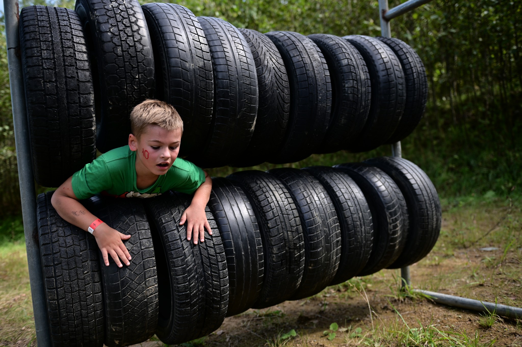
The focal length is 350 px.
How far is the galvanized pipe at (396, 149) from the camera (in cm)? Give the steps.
Edges: (398, 141), (399, 157)
True size ~ 15.5 cm
Apparent size = sqrt((399 - 398)**2 + (157 - 141)**2) = 16 px
Depth = focal length * true size / apparent size = 350 * 15.5 / 16 = 339.1 cm
